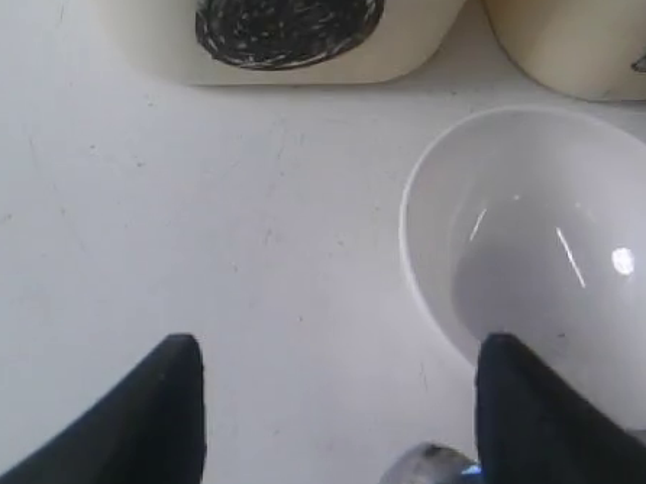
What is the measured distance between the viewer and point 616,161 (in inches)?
10.08

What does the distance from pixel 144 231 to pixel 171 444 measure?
0.562ft

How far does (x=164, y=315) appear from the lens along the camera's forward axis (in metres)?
0.249

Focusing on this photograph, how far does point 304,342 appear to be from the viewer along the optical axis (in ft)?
0.833

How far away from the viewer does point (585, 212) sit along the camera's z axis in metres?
0.289

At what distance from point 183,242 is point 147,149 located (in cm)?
4.3

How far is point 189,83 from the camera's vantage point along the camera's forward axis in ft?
0.941

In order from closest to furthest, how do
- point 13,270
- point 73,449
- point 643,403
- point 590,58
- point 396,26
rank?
point 73,449, point 643,403, point 13,270, point 396,26, point 590,58

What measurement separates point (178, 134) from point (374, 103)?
3.38 inches

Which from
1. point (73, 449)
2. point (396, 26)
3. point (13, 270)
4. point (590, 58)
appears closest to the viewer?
point (73, 449)

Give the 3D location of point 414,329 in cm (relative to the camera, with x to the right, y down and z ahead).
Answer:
(3.4, 3.2, 26.4)

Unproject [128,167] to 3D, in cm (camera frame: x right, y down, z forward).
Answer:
(-7.4, -2.9, 27.3)

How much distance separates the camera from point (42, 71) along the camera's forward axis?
0.285 meters

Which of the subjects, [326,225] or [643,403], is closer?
[643,403]

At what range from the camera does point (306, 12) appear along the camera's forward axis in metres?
0.251

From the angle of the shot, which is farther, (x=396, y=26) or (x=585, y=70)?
(x=585, y=70)

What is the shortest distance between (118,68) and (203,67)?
0.042 meters

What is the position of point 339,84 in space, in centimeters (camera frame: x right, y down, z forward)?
(0.7, -6.9, 31.1)

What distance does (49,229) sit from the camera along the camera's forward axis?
256mm

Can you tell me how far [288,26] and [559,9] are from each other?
11.3 centimetres

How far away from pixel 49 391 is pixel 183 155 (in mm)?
100

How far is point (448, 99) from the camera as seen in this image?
12.49 inches

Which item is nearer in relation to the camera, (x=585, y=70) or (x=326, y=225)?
(x=326, y=225)
